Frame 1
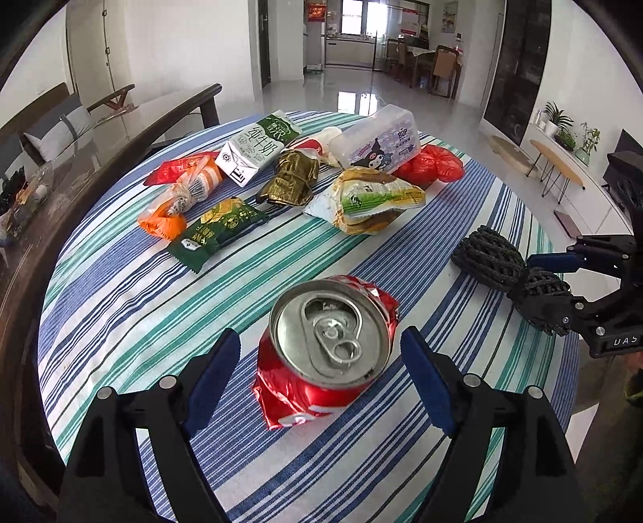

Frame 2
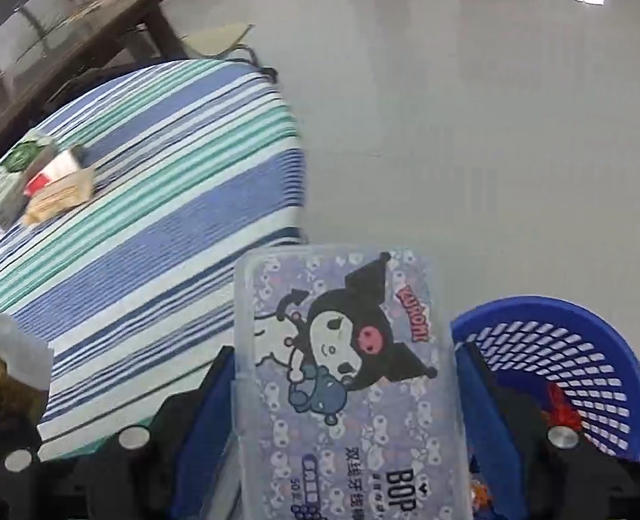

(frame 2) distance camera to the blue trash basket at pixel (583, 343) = 38.7 centimetres
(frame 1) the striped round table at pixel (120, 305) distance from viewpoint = 15.7 centimetres
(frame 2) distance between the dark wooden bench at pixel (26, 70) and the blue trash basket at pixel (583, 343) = 126.5 centimetres
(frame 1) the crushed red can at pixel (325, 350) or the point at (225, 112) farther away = the point at (225, 112)
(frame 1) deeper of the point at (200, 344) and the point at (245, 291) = the point at (245, 291)
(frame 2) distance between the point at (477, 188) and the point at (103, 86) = 73.2 centimetres
